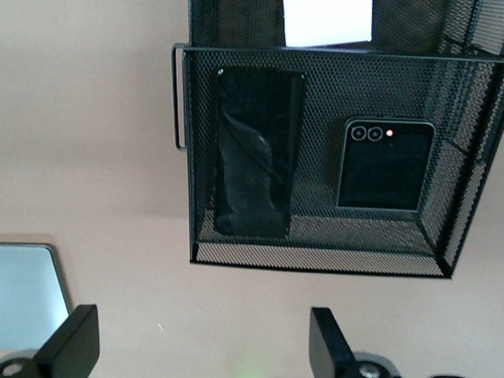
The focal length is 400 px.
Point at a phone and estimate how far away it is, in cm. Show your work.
Pixel: (386, 153)
Opposite edges: (340, 160), (427, 167)
Apparent size = √((427 - 340)² + (167 - 160)²) = 87 px
Physical size ≈ 7.3 cm
Depth = focal length × physical size / apparent size = 400 × 7.3 / 87 = 33.6 cm
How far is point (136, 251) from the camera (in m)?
0.571
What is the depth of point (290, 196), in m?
0.370
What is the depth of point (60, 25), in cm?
43.9
